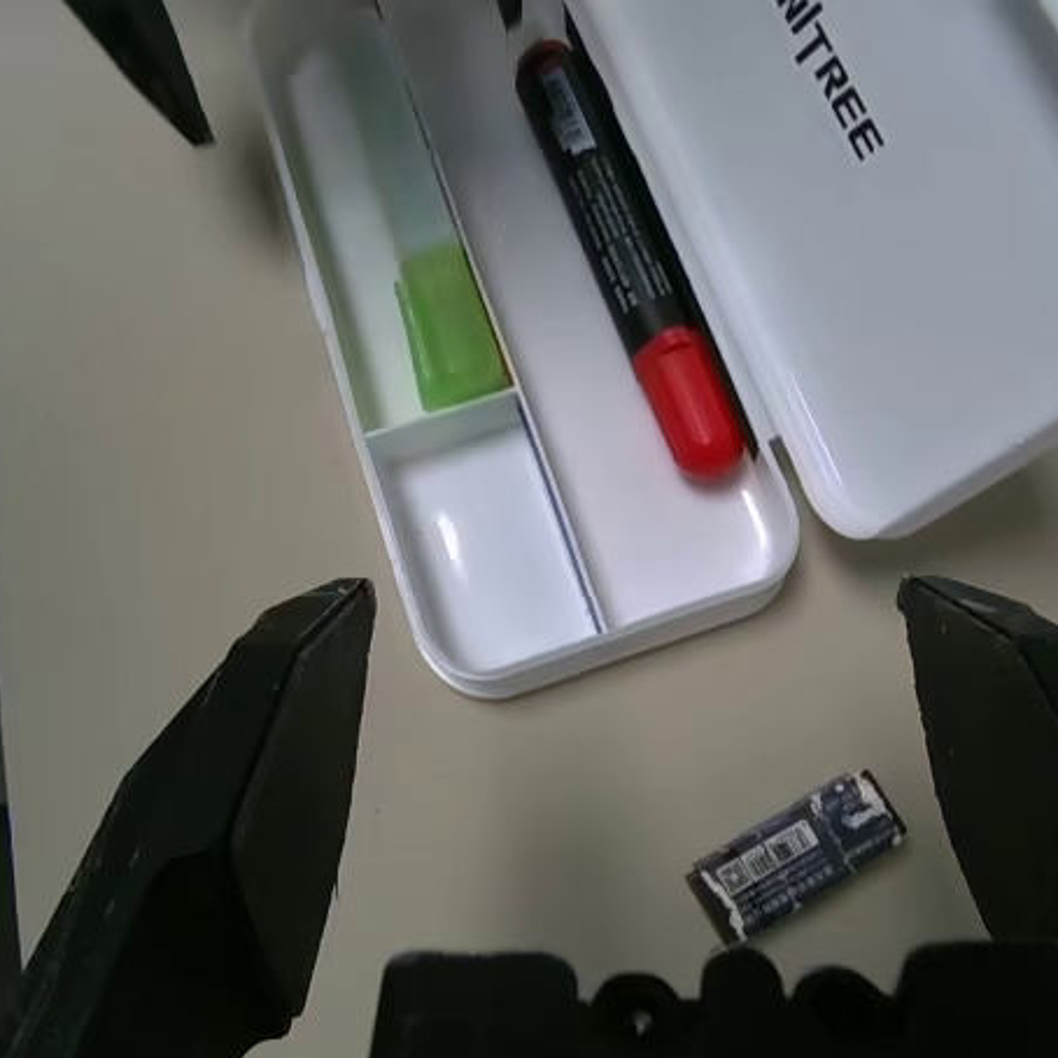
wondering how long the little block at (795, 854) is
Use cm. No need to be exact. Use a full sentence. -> The span of the little block at (795, 854) along its longest direction is 4 centimetres.
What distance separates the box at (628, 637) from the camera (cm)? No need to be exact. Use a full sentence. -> Seen from the camera, the box at (628, 637) lies at a depth of 20 centimetres.
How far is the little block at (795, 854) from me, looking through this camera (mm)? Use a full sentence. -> From where the picture was taken, the little block at (795, 854) is about 179 millimetres away.
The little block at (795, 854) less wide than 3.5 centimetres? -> Yep
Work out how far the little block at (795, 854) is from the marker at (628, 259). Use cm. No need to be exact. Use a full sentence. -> A straight line from the little block at (795, 854) to the marker at (628, 259) would be 14 centimetres long.
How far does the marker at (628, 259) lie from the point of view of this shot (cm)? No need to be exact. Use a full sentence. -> The estimated depth of the marker at (628, 259) from the camera is 22 centimetres.
